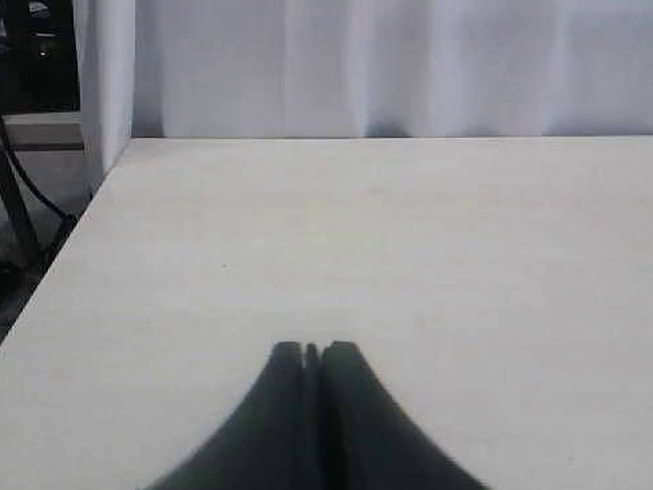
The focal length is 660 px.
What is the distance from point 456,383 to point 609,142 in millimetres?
389

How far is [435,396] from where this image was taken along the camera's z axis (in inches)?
14.44

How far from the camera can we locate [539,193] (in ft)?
1.864

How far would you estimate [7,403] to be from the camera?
1.234 ft

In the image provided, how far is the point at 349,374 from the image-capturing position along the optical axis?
0.351 feet

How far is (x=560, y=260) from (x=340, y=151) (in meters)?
0.251

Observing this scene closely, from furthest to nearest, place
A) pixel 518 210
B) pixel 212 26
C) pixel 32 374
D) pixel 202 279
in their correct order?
pixel 212 26 → pixel 518 210 → pixel 202 279 → pixel 32 374

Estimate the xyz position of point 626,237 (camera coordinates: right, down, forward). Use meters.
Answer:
(0.228, -0.006, 0.504)

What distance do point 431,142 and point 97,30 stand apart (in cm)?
33.2

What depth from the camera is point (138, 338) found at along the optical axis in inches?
16.55

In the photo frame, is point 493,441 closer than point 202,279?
Yes

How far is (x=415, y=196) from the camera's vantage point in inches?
22.49

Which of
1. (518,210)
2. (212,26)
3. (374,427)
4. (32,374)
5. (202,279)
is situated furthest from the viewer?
(212,26)

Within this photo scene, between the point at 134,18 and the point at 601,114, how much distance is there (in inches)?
18.06

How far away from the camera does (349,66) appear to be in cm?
63.6

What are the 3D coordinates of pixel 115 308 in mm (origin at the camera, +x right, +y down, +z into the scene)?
(-143, 43, 449)

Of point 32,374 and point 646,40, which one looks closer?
point 32,374

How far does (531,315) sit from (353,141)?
0.995 ft

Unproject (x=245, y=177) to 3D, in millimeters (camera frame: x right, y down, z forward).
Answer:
(-75, -62, 607)

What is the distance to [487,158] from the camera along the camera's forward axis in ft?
2.062

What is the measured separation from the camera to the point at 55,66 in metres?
0.804

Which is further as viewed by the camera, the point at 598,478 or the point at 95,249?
the point at 95,249

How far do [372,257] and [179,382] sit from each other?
17.4cm
